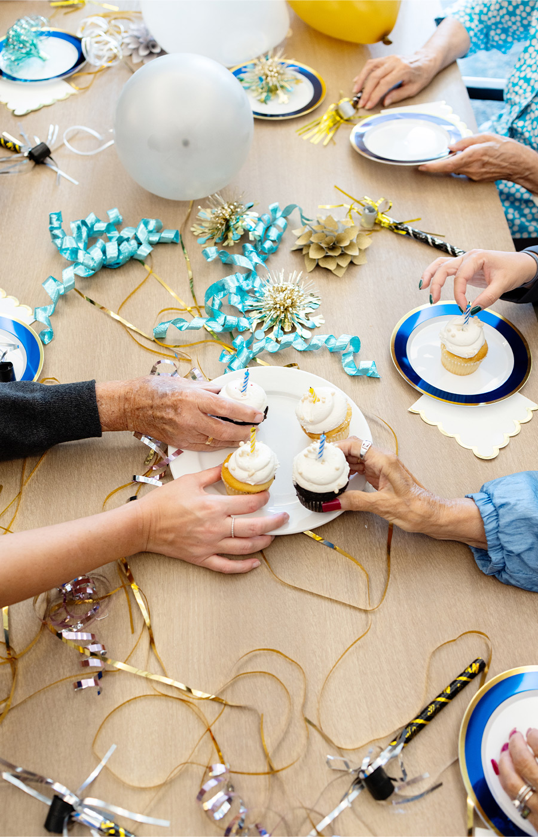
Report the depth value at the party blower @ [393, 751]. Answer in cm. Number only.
81.1

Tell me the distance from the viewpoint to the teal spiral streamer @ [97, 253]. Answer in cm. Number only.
121.5

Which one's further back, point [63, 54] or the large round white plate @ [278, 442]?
point [63, 54]

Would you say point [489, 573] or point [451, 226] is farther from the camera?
point [451, 226]

